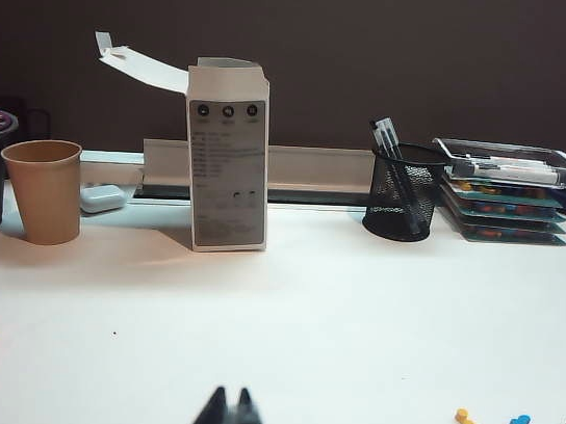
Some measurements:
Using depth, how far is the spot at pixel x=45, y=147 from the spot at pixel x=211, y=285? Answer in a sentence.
The distance separating the spot at pixel x=45, y=147 and the spot at pixel x=211, y=285 is roughly 23.8 cm.
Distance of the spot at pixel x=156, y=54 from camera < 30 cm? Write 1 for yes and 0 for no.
0
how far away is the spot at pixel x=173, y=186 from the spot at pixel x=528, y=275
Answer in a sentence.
The spot at pixel x=528, y=275 and the spot at pixel x=173, y=186 sit about 45.7 cm from each other.
